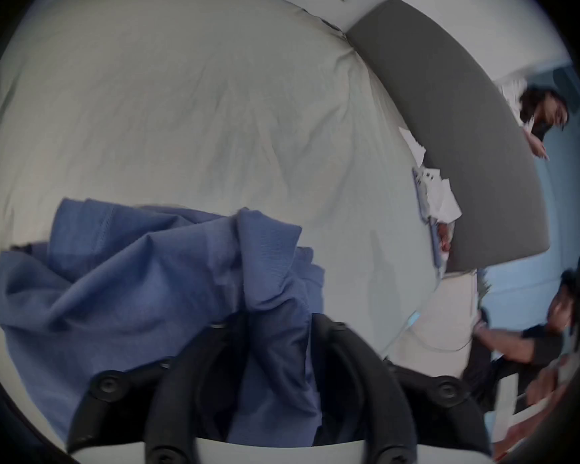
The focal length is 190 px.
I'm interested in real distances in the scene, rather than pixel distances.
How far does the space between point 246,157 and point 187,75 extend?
127 millimetres

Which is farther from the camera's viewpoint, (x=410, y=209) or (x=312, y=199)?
(x=410, y=209)

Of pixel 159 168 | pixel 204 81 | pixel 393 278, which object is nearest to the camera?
pixel 159 168

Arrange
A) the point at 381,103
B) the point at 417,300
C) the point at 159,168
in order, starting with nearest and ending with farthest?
the point at 159,168 < the point at 417,300 < the point at 381,103

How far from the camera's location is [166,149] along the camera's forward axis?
123mm

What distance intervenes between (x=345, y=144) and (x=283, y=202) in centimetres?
17.5

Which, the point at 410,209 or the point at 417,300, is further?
the point at 410,209

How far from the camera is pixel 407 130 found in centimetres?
62.7

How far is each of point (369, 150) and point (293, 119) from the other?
0.18 metres

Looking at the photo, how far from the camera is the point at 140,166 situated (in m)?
0.11

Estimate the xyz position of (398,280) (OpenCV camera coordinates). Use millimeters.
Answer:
(192, 86, 296)

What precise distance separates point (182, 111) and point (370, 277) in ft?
0.96

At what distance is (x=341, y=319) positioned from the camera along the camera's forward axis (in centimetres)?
20.0

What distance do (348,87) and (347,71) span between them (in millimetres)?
126

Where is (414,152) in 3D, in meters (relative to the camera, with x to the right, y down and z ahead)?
(0.472, -0.296, 0.579)

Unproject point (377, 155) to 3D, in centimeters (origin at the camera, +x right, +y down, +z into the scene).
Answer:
(18.0, -15.5, 34.3)

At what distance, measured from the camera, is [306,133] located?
0.736 ft

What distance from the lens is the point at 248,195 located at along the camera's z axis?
0.523ft

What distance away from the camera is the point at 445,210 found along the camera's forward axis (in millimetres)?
551

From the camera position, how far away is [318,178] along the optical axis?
0.22 meters

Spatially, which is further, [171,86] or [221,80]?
[221,80]

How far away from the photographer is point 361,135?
322 millimetres

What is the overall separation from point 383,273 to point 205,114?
308mm
